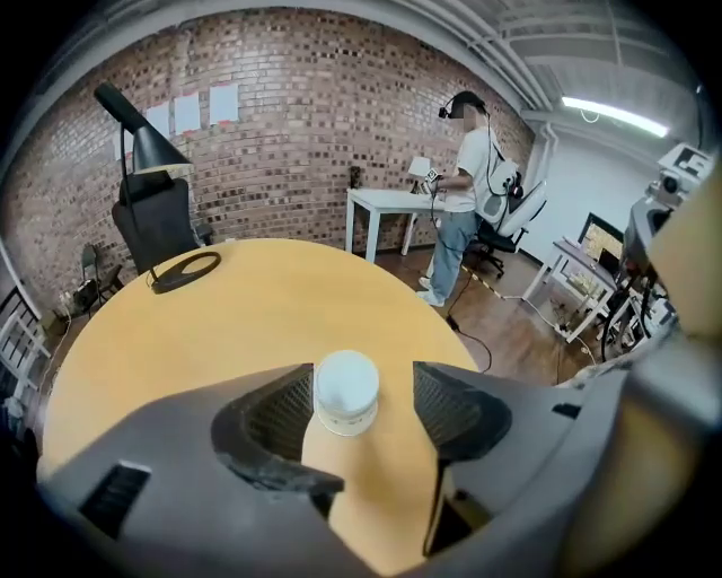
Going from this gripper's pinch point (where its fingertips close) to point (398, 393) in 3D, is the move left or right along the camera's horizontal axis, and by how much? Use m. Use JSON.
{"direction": "right", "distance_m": 0.040}

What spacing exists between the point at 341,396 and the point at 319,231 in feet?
5.042

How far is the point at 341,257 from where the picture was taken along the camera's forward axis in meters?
0.441

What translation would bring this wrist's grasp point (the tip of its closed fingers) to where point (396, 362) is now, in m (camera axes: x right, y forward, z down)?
(0.043, 0.110, 0.054)

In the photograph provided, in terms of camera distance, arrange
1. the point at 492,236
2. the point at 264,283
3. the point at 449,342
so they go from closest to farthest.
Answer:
the point at 449,342 → the point at 264,283 → the point at 492,236

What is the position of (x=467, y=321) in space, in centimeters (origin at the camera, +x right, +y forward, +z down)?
(92.5, 130.2, 30.8)

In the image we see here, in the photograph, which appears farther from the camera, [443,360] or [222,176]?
[222,176]

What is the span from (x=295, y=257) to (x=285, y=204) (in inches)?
42.12

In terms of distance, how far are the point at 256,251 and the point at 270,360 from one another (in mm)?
360

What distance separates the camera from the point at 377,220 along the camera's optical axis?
1.049 m

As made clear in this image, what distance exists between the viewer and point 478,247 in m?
2.350

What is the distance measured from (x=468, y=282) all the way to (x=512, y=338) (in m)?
0.745

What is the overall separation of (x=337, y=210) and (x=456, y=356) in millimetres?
1482

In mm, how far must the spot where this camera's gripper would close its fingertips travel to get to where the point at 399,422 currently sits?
115

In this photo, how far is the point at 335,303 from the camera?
310 millimetres

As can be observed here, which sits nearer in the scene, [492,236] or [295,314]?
[295,314]

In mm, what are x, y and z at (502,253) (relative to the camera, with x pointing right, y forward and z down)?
(2534, 2475, -565)

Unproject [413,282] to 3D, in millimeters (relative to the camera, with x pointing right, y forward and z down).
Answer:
(532, 1639, -25)

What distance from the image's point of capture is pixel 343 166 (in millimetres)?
1218

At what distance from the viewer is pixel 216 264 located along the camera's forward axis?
1.219 ft

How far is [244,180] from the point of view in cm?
98.0

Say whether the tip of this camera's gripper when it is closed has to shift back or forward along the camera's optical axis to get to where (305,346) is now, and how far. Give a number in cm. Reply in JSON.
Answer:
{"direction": "forward", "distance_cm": 12.3}

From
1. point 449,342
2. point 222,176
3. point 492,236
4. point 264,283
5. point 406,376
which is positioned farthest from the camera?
point 492,236

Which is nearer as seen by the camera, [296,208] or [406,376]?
[406,376]

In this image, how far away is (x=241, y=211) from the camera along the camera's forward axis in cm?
110.2

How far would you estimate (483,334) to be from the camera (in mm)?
1196

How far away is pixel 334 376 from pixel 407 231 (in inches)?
76.67
